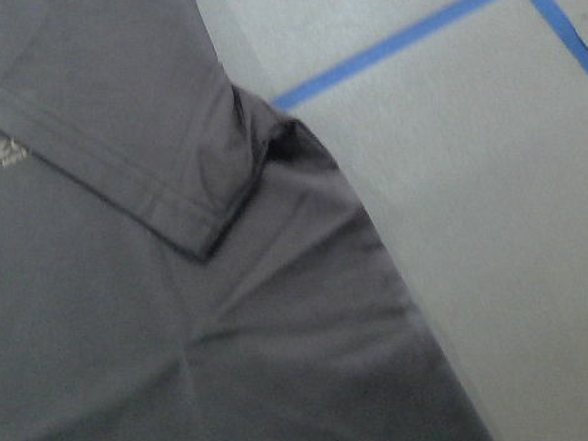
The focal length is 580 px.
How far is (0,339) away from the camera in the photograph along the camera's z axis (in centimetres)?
29.8

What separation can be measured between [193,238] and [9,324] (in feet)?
0.338

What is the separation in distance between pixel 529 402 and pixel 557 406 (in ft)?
0.036

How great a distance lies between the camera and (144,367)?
0.916 feet

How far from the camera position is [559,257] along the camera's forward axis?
259mm

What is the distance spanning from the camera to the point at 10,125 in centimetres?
33.8

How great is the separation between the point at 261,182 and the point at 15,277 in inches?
5.42

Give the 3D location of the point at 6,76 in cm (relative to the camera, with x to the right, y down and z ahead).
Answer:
(-17.1, -8.6, 34.9)

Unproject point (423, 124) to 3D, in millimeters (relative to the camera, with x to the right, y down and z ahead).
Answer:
(65, -49, 291)

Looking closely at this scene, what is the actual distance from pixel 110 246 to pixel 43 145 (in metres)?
0.077

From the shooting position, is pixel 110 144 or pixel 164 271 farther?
pixel 110 144

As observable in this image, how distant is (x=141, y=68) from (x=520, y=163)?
212mm

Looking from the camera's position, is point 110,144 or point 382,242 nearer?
point 382,242

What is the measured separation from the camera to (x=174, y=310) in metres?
0.285

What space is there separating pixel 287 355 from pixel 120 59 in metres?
0.196

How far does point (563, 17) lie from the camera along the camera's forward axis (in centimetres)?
29.2

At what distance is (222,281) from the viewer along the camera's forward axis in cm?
28.5

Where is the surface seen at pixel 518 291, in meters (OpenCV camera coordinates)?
(0.100, 0.032, 0.258)

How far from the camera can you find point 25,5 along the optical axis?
365 millimetres

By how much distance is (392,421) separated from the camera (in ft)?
0.822
